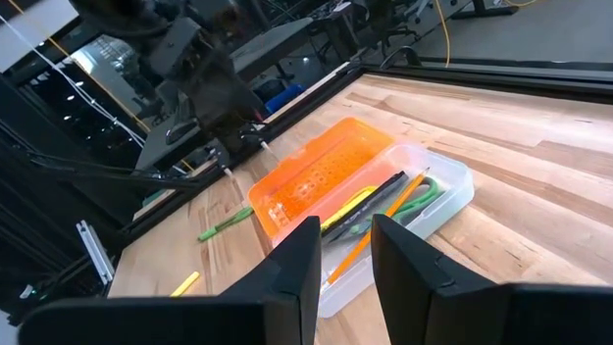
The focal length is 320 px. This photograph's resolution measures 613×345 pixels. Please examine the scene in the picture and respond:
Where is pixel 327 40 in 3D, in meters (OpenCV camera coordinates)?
(0.229, -1.447, 3.470)

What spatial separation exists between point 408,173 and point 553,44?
95.62 inches

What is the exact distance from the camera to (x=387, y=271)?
0.083 meters

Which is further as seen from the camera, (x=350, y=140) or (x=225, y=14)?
(x=350, y=140)

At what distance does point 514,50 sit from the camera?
7.441 ft

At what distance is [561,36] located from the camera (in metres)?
2.100

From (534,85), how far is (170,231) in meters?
0.694

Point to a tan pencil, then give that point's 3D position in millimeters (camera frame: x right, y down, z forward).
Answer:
(394, 206), at (100, 38, 355)

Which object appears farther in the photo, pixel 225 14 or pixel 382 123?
pixel 382 123

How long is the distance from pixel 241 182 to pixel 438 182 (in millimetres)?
438

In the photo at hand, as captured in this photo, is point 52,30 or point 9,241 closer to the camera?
point 9,241

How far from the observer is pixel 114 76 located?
3.483 metres

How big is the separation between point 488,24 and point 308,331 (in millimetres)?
3542

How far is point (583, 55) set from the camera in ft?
5.998

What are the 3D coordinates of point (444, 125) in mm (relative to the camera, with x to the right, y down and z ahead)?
(201, -68, 455)

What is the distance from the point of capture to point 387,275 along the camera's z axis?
0.272 ft

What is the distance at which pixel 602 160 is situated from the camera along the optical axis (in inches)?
11.20

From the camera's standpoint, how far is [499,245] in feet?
0.906
